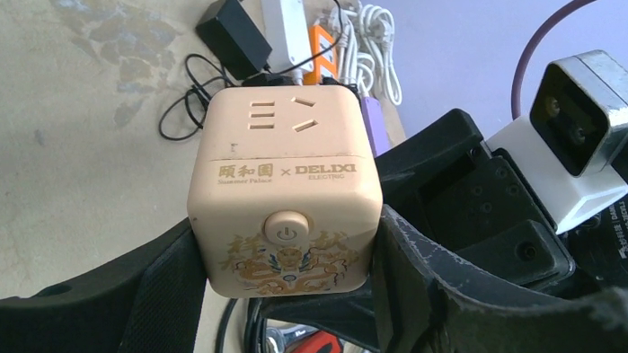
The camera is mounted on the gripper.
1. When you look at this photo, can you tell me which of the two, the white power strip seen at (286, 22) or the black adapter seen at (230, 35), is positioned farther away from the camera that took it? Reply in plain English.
In terms of distance to the camera, between the white power strip seen at (286, 22) and the black adapter seen at (230, 35) the larger belongs to the white power strip.
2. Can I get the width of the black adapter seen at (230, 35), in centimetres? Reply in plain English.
A grasp on the black adapter seen at (230, 35) requires a jaw opening of about 5.1 centimetres.
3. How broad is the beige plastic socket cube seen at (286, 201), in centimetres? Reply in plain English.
The beige plastic socket cube seen at (286, 201) measures 5.4 centimetres across.
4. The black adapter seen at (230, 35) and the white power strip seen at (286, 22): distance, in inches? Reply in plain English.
The estimated distance from the white power strip seen at (286, 22) to the black adapter seen at (230, 35) is 4.4 inches.
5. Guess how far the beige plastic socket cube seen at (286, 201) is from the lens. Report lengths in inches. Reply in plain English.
In camera coordinates, the beige plastic socket cube seen at (286, 201) has a depth of 4.1 inches.
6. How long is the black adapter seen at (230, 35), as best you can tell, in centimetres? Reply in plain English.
In the real world, the longest dimension of the black adapter seen at (230, 35) is about 7.7 centimetres.
